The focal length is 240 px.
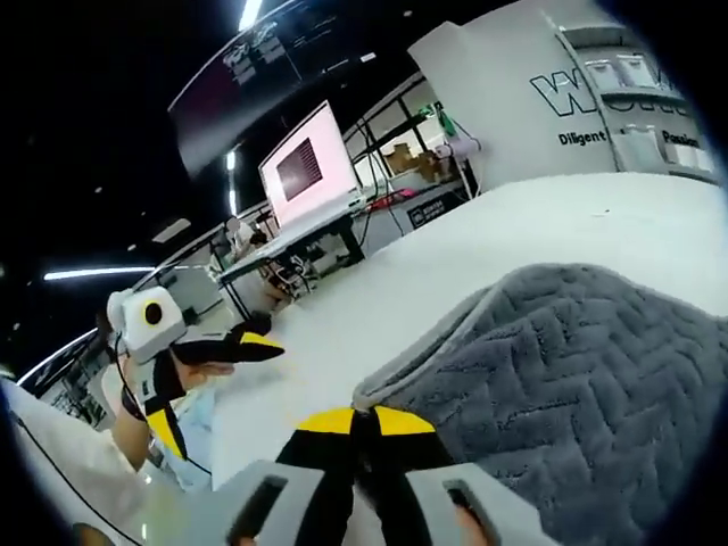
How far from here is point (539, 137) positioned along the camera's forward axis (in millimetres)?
1500

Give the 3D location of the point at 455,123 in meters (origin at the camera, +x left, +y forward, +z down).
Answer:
(-0.874, 1.796, -1.644)

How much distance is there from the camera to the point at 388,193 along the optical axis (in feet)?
8.484

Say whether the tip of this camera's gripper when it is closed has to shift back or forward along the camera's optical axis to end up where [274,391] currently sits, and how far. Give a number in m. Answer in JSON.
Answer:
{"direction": "forward", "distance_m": 0.097}

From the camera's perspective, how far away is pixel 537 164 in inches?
66.41

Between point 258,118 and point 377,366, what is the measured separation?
60.5 centimetres

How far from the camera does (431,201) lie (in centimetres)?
216.5

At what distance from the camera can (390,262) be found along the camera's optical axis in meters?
0.471

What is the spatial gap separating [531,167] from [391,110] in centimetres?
255.4

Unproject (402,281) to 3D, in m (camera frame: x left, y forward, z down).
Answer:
(-0.054, 0.356, -0.015)

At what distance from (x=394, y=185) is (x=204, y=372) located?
2735mm

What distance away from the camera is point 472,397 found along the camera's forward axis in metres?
0.102

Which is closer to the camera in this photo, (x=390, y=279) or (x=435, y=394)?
(x=435, y=394)

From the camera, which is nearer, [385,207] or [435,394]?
[435,394]

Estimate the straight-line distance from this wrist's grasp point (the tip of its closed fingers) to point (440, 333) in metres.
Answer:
0.048

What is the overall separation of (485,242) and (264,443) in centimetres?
39.8

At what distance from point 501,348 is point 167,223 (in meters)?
5.664

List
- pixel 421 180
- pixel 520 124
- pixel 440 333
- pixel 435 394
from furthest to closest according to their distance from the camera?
pixel 421 180, pixel 520 124, pixel 440 333, pixel 435 394

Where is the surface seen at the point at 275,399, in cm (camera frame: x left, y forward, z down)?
(9.0, 21.2, 10.8)

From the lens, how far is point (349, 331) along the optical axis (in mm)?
281

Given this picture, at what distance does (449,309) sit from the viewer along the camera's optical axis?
232 millimetres

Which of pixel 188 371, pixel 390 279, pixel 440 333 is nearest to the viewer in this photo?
pixel 440 333

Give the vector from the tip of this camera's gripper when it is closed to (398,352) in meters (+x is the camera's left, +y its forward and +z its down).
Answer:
(-0.018, 0.081, -0.002)

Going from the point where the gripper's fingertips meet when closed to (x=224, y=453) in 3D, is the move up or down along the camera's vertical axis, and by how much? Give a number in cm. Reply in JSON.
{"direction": "down", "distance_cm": 9.4}

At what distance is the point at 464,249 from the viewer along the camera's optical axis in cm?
36.4

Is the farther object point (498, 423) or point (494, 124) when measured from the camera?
point (494, 124)

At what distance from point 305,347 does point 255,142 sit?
55.1cm
